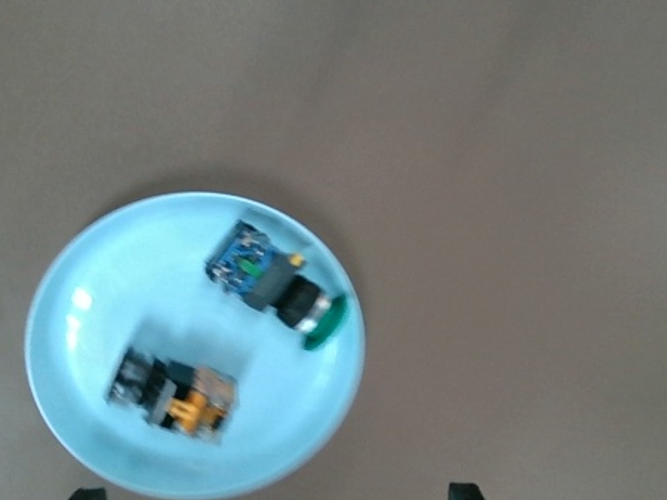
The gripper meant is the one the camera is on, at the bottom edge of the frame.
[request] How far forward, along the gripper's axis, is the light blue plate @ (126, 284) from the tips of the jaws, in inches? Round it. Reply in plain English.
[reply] The along-axis distance from the fingertips to the light blue plate @ (126, 284) works out to 6in.
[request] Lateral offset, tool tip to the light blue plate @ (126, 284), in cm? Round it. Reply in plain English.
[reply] Lining my fingers up with the light blue plate @ (126, 284) takes a sideways move of 10cm to the left.
